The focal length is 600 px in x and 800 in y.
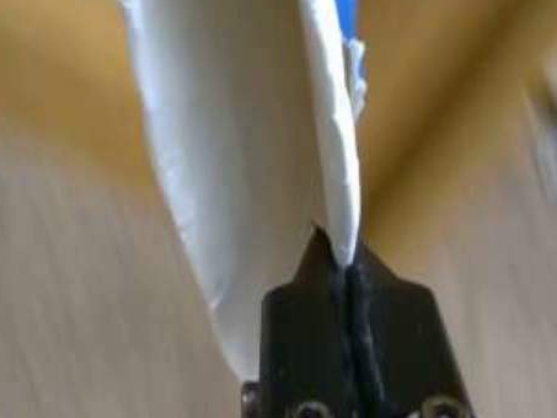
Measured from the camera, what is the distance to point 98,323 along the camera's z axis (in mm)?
441

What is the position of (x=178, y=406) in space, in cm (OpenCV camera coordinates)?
(-7.5, 11.2, 44.0)

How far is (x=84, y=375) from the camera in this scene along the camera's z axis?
41.3 centimetres

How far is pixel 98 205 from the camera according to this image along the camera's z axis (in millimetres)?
496

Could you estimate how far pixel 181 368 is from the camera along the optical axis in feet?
1.505

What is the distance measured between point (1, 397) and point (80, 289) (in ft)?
0.297

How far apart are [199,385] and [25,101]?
20.6 centimetres

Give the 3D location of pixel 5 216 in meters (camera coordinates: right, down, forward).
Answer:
(-0.205, 0.005, 0.447)

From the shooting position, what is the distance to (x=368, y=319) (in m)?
0.117

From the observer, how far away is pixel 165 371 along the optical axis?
1.473ft

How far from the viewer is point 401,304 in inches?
4.74

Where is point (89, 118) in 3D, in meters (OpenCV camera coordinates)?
(-0.143, -0.051, 0.455)

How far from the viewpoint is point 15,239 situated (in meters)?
0.441

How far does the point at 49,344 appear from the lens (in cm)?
41.2
